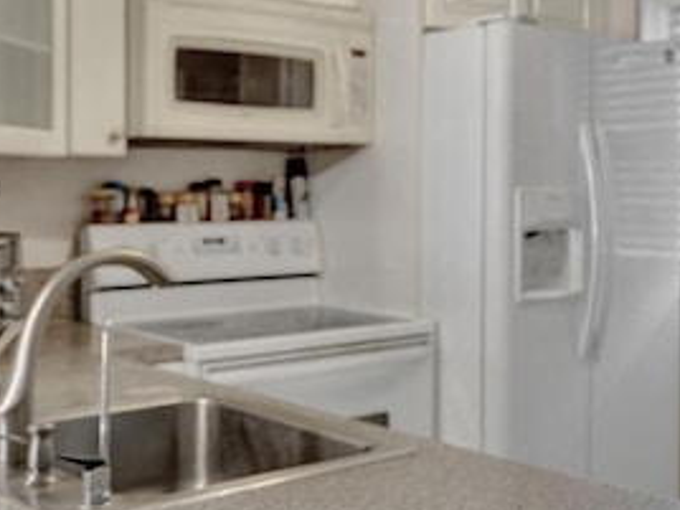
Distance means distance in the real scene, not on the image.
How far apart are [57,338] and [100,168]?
0.66 m

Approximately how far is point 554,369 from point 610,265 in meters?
0.35

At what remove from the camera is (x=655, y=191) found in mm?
3224

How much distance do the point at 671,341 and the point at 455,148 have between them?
3.01 ft

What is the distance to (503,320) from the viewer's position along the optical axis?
9.75 ft

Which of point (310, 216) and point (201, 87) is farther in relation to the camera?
point (310, 216)

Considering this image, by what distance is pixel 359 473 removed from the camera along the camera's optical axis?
1.46m

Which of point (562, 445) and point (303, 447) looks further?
point (562, 445)

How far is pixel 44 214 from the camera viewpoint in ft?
10.4

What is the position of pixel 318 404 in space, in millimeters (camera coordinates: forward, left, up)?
(2925, 50, -392)

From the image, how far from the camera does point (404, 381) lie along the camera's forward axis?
3114 mm

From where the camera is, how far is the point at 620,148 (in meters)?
3.16

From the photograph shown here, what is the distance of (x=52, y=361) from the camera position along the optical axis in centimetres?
246

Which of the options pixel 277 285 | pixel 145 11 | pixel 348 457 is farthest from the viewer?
pixel 277 285

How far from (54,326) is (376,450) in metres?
1.65

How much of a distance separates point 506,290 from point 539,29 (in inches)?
29.2

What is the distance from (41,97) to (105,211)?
629 millimetres

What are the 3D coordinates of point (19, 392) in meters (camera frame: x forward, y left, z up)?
(1.63, 0.45, -0.19)

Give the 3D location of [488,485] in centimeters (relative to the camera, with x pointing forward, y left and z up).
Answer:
(139, -19, -29)

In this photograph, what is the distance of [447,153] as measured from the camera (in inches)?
123

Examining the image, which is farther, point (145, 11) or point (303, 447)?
point (145, 11)

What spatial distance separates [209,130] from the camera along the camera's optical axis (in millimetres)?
3071

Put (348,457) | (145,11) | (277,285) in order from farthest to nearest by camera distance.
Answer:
(277,285) > (145,11) > (348,457)
